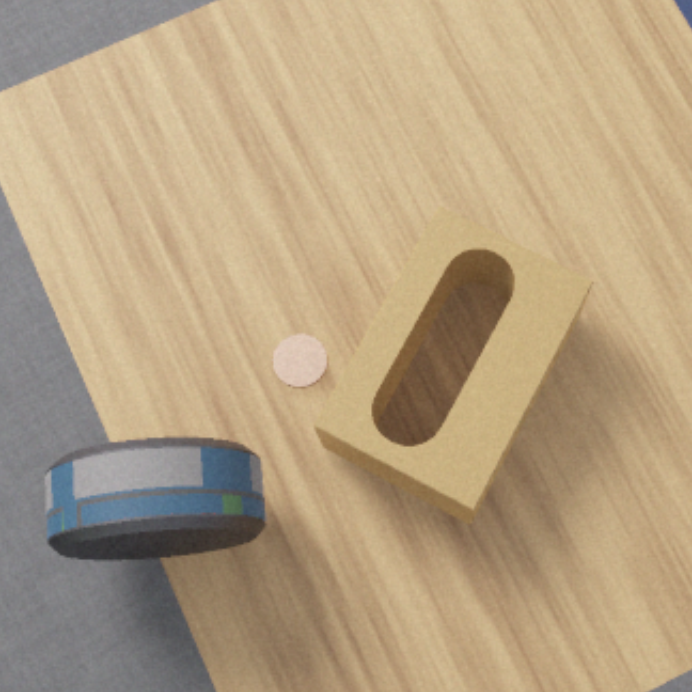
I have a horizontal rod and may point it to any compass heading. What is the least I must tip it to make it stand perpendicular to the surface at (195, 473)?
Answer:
Approximately 58 deg
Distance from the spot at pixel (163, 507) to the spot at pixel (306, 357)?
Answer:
Approximately 122 mm
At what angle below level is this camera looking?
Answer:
Approximately 73 deg
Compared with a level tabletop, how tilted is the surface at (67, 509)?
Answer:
Approximately 39 deg
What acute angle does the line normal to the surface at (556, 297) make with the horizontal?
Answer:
Approximately 90 deg
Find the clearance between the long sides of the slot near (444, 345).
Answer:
Approximately 31 mm
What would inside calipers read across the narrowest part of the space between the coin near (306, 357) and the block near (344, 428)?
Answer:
Approximately 16 mm
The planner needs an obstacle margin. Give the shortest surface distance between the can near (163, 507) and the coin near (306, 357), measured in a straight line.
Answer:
Approximately 46 mm
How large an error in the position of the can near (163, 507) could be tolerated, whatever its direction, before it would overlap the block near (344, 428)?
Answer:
Approximately 25 mm
